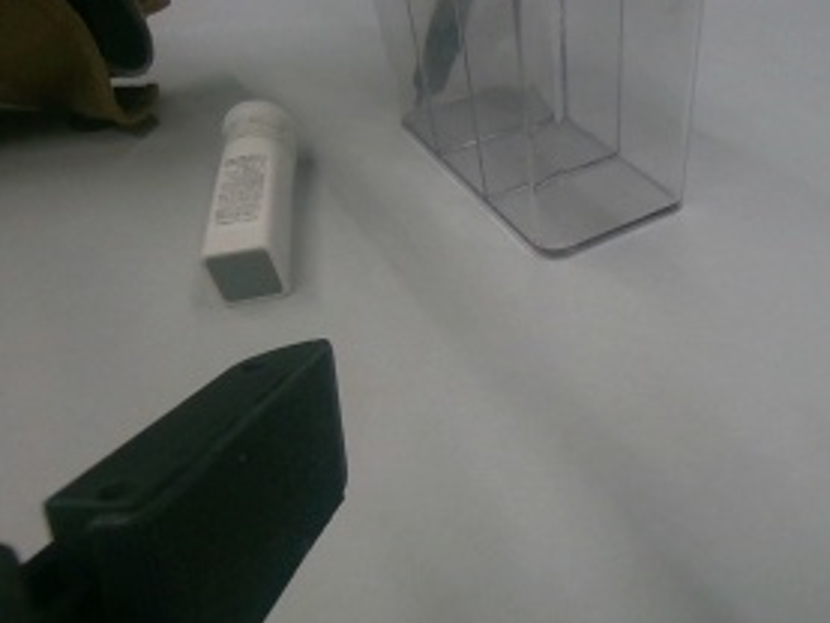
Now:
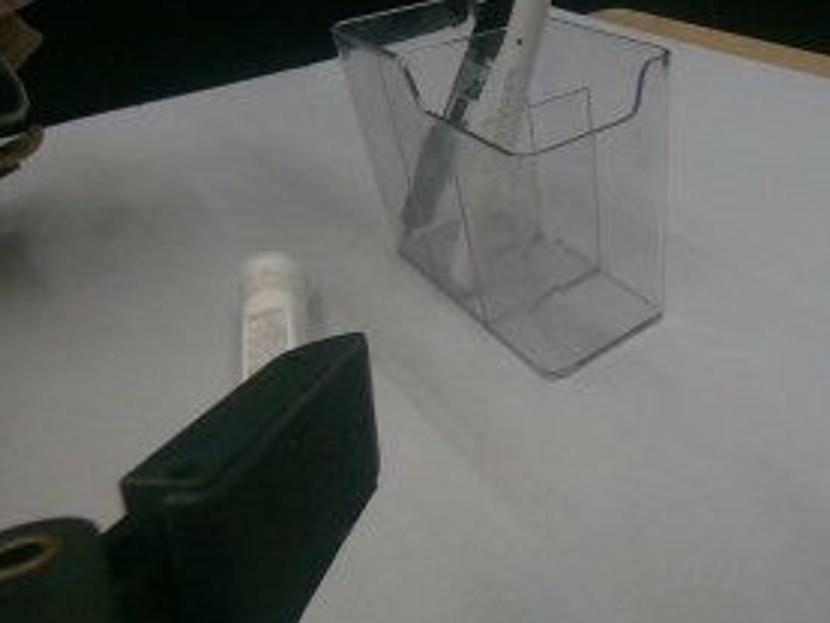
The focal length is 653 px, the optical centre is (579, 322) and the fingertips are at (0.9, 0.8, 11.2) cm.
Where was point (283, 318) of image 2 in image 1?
[262, 165]
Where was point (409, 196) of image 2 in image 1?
[417, 67]
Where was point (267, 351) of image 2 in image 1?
[239, 194]
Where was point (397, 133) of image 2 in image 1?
out of view
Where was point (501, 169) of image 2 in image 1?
[508, 6]
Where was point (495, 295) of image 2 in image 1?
[498, 169]
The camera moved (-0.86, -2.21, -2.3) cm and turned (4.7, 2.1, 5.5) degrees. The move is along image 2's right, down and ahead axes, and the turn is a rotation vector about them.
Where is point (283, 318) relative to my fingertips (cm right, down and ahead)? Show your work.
In image 1: (262, 165)
Lens distortion: small
Without the rotation = (262, 165) rotated by (-4.7, -2.1, -5.5) degrees = (226, 250)
Parallax in y = 250 - 318 = -68 px
Pixels from centre = 250 - 322 = -72 px
Depth = (focal length × move down - pixels from centre × move ahead) / parallax = (653 × (-2.21) - (-72) × (-2.3)) / (-68) = (-1443.13 - 165.6) / (-68) = -1608.73 / (-68) = 23.7 cm
Right of the camera = (x - centre x) × depth / focal length = (283 - 579) × 23.7 / 653 = -10.7 cm
Down from the camera = (y - centre y) × depth / focal length = (318 - 322) × 23.7 / 653 = -0.1 cm
From the fingertips = (right, down, depth) - fingertips = (-10.7, -0.1, 23.7) - (0.9, 0.8, 11.2) = (-11.6, -0.9, 12.5) cm
Between the fingers? no
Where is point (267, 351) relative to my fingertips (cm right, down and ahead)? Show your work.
In image 1: (239, 194)
Lens distortion: small
Without the rotation = (239, 194) rotated by (-4.7, -2.1, -5.5) degrees = (204, 281)
Parallax in y = 281 - 351 = -70 px
Pixels from centre = 281 - 322 = -41 px
Depth = (focal length × move down - pixels from centre × move ahead) / parallax = (653 × (-2.21) - (-41) × (-2.3)) / (-70) = (-1443.13 - 94.3) / (-70) = -1537.43 / (-70) = 22.0 cm
Right of the camera = (x - centre x) × depth / focal length = (267 - 579) × 22.0 / 653 = -10.5 cm
Down from the camera = (y - centre y) × depth / focal length = (351 - 322) × 22.0 / 653 = 1.0 cm
From the fingertips = (right, down, depth) - fingertips = (-10.5, 1.0, 22.0) - (0.9, 0.8, 11.2) = (-11.4, 0.2, 10.8) cm
Between the fingers? no
